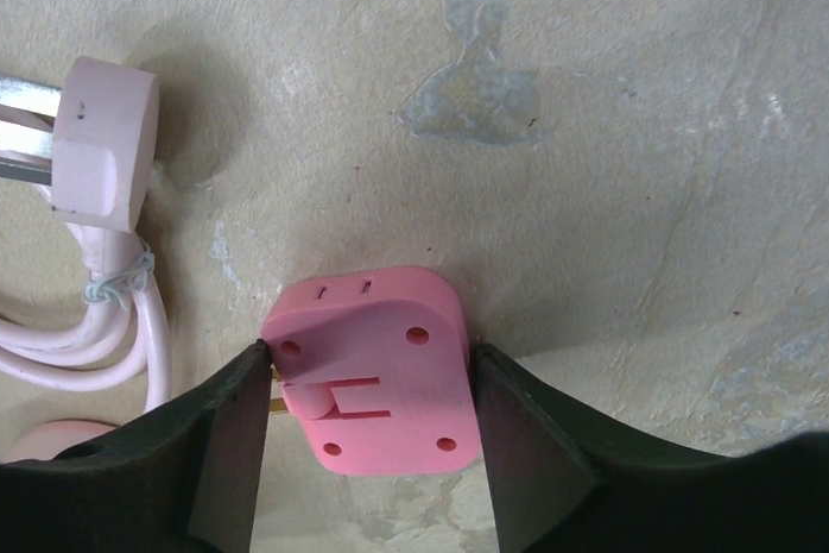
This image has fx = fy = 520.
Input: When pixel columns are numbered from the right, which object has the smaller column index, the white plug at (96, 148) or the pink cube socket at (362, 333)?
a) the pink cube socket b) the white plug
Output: a
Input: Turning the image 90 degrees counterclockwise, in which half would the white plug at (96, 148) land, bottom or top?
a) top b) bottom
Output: b
